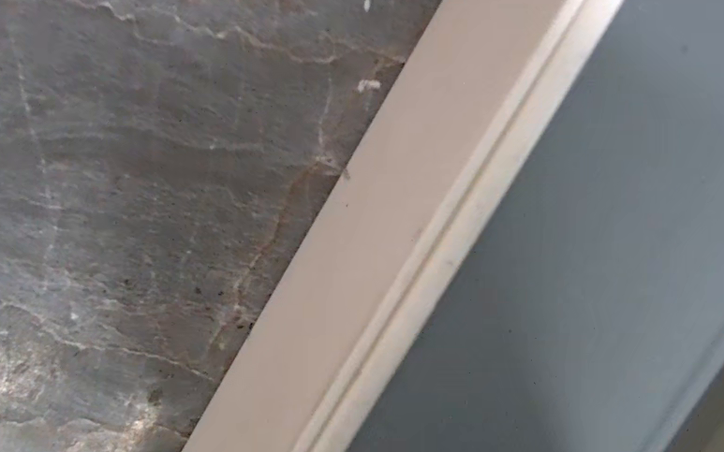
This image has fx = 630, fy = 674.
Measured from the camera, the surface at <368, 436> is 7.9cm away.
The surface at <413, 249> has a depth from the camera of 7.8cm.
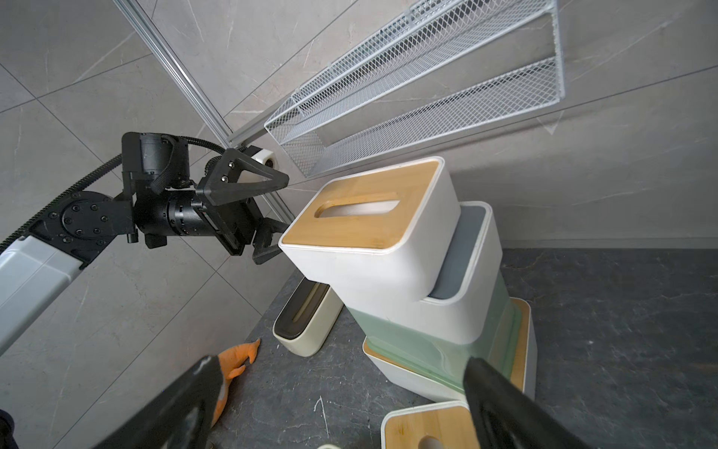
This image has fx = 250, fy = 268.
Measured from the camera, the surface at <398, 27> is 36.4cm away.
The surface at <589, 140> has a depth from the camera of 35.8cm.
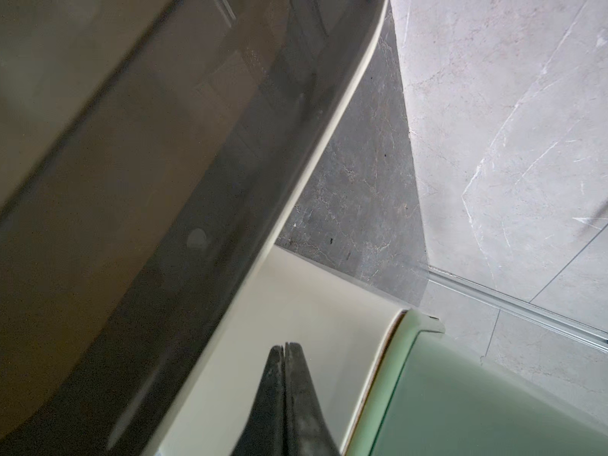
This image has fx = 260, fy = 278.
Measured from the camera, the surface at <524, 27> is 22.5cm away.
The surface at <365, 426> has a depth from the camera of 10.4cm.
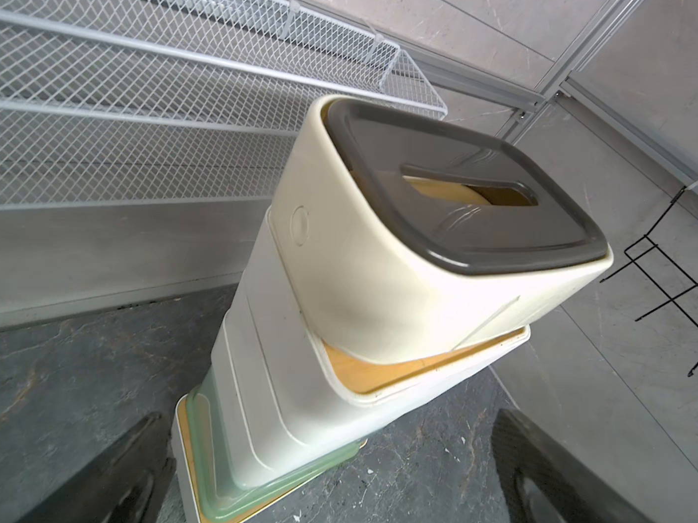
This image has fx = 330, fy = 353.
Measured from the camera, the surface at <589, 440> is 70.3cm away.
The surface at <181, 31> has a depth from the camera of 26.6cm.
